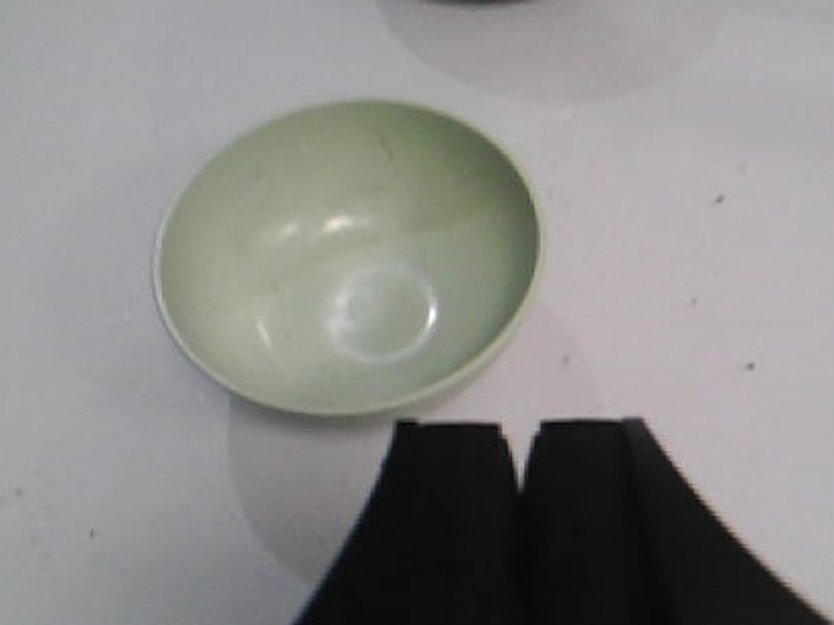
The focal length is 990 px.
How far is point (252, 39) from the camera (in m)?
0.480
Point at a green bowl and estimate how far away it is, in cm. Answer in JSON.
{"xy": [349, 259], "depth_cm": 41.2}
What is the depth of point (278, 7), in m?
0.492
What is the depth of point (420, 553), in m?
0.089
